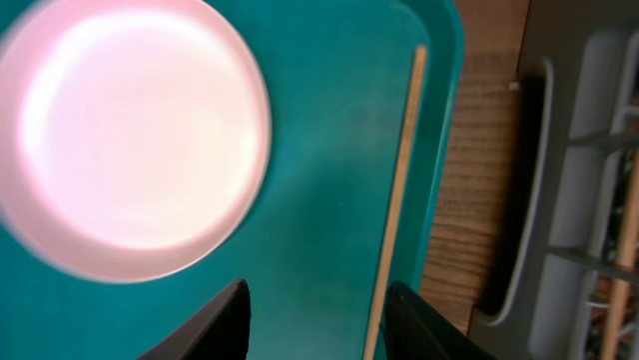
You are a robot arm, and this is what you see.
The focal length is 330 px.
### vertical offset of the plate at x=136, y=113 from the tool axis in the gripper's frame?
Up 2.2 cm.

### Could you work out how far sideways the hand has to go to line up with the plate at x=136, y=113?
Left 12.0 cm.

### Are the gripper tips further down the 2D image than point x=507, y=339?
No.

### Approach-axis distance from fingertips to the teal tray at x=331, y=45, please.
15.5 cm.

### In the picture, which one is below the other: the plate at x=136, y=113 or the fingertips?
The fingertips.

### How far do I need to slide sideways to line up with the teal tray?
Right 0.9 cm.

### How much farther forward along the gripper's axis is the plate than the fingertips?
13.9 cm.

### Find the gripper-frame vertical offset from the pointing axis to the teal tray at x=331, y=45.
Up 6.3 cm.

